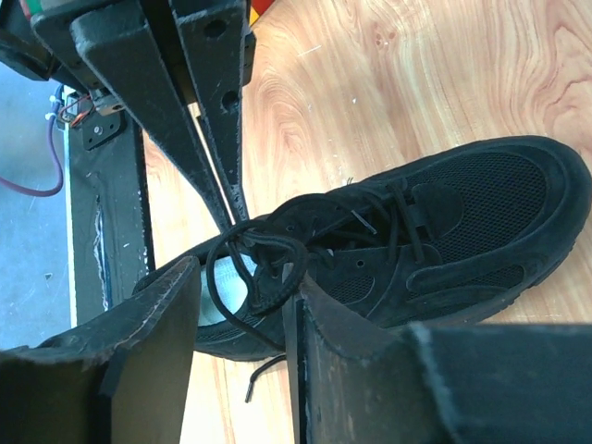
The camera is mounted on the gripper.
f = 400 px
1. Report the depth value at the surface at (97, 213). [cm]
44.5 centimeters
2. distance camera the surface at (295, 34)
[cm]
37.0 centimeters
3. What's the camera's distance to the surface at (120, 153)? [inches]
17.8 inches
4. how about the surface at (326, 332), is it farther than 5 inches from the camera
nope
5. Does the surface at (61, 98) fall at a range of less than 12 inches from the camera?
nope
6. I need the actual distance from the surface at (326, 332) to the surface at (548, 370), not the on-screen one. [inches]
1.9 inches
